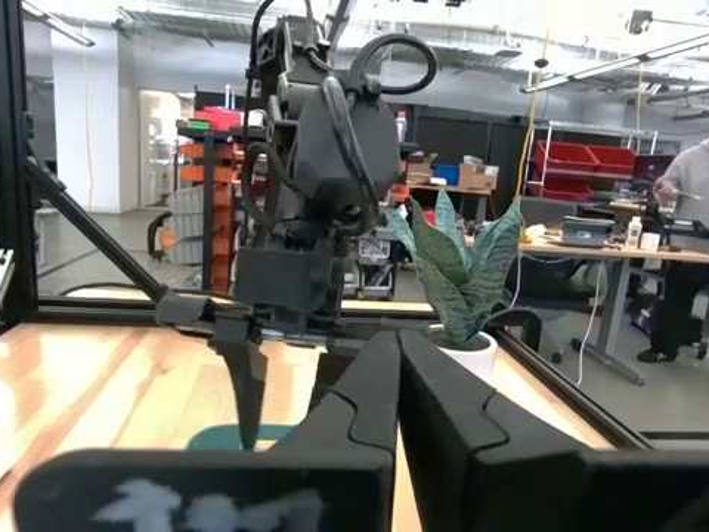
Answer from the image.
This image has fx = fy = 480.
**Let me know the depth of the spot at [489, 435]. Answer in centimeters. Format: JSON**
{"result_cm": 6.1}

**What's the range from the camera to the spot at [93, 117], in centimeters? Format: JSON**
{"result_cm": 498.9}

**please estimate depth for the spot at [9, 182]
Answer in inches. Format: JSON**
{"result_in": 25.3}

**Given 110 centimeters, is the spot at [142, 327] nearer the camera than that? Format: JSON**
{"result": true}

